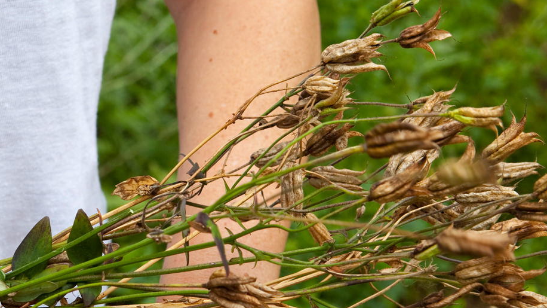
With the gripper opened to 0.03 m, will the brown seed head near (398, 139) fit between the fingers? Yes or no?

yes

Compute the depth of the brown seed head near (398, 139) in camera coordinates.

The depth is 52.5 cm.

